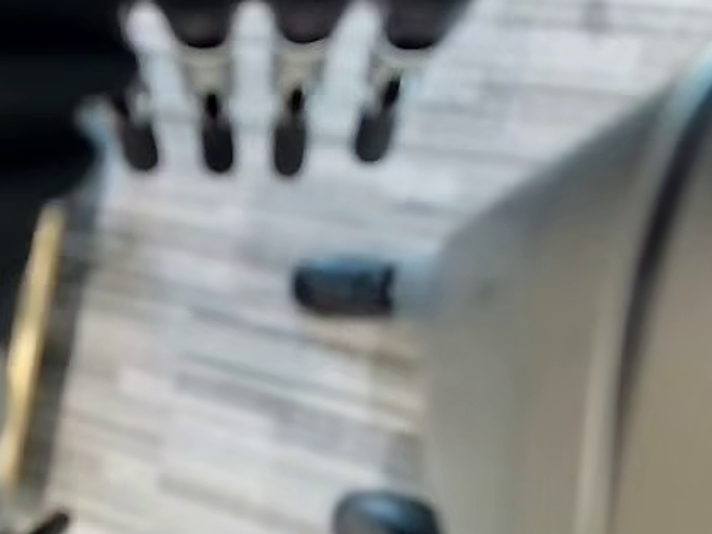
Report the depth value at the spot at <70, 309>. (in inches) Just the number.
23.8

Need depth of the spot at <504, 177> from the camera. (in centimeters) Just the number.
56.3

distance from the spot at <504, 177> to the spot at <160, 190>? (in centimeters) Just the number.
37.5

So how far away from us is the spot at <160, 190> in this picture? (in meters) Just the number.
0.596

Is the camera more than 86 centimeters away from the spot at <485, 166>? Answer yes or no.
No

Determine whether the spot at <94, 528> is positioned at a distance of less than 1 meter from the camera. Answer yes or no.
Yes

